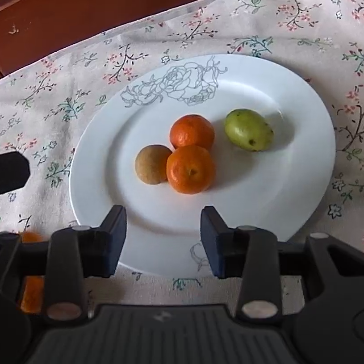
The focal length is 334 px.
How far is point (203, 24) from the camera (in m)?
0.369
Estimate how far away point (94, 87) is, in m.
0.360
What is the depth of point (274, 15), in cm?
33.1
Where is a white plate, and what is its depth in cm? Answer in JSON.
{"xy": [296, 175], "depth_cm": 20.6}
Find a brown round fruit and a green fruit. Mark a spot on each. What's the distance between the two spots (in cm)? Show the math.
Brown round fruit: at (152, 164), depth ~ 23.2 cm
Green fruit: at (248, 130), depth ~ 22.1 cm
Offset in the image plane ~ 6.9 cm
Depth offset = 23.2 - 22.1 = 1.1 cm
Straight-line distance = sqrt(offset in the image plane**2 + depth offset**2) = sqrt(6.9**2 + 1.1**2) = 7.0 cm
